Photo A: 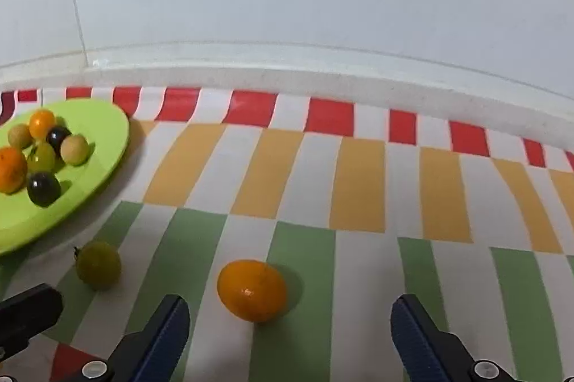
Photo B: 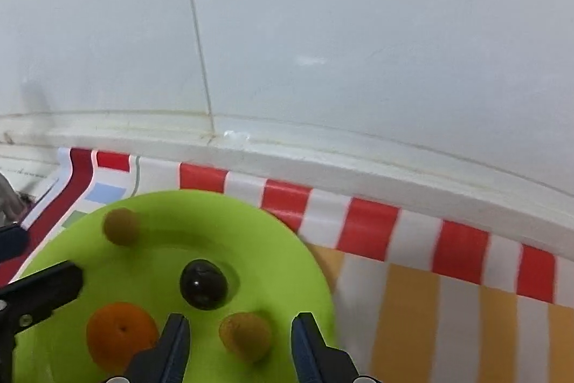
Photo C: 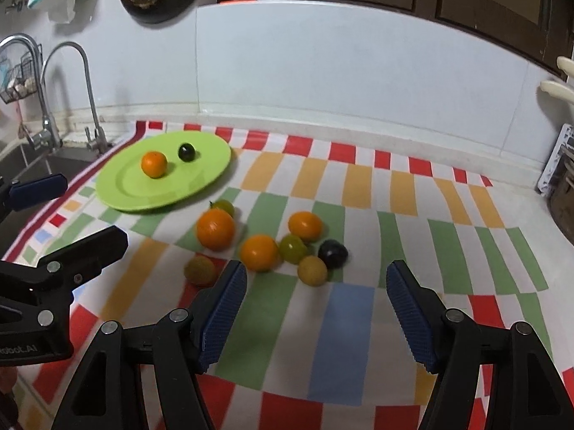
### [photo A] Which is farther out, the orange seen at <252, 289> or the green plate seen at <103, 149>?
The green plate

